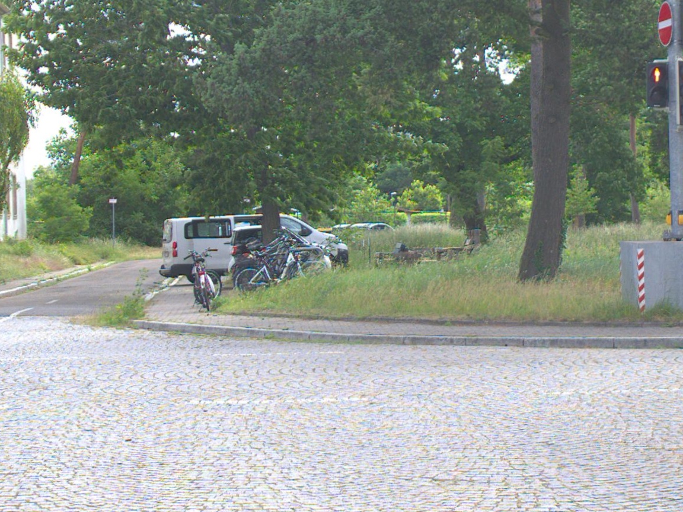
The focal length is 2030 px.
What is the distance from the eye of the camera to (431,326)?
91.5 ft

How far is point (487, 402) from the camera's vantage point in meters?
16.7

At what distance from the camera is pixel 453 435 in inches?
565

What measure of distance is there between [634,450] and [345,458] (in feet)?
6.26

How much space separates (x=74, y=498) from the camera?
11299 millimetres

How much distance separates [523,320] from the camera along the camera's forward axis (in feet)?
90.4

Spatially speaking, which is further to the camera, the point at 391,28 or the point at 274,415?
the point at 391,28

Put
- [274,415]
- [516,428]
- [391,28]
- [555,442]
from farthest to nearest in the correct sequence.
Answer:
[391,28], [274,415], [516,428], [555,442]

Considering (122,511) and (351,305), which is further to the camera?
(351,305)

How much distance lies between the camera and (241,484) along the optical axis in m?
11.7

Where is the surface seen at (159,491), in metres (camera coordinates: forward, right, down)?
(11.62, -1.04, 1.34)

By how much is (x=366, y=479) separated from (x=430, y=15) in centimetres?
1911

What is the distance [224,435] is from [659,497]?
4317 millimetres

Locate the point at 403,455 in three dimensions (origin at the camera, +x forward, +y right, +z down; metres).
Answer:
(13.16, 0.40, 1.28)

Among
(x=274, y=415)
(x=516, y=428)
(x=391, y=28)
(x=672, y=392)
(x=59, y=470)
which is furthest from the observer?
(x=391, y=28)

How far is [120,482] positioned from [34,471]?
1053 millimetres

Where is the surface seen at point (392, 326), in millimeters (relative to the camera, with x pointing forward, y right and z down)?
(28219, 711, 977)

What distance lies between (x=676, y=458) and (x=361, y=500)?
8.97 ft

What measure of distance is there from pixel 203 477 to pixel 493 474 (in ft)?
5.70

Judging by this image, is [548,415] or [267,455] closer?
[267,455]

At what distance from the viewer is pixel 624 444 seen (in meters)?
13.5

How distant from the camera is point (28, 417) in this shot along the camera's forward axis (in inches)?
641

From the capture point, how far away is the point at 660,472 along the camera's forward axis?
40.1ft
